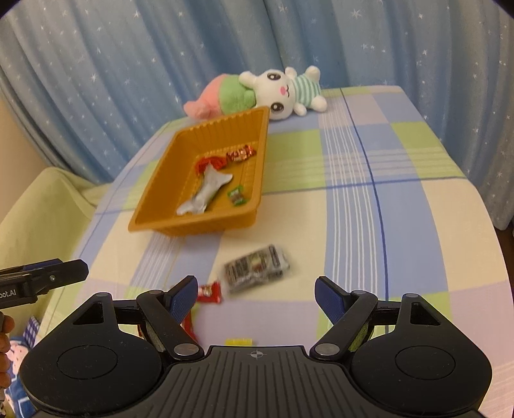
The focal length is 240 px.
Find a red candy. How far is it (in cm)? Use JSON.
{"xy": [210, 292], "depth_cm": 27.9}
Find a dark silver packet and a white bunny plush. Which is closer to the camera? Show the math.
Dark silver packet: pixel (257, 268), depth ≈ 27.1 cm
White bunny plush: pixel (285, 91), depth ≈ 46.9 cm
Comparison: 27.1 < 46.9
Closer to the camera: dark silver packet
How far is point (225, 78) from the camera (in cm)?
49.9
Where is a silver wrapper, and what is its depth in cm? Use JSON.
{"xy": [205, 195], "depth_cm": 38.6}
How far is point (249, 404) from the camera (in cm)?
3.9
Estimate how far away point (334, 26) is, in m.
0.490
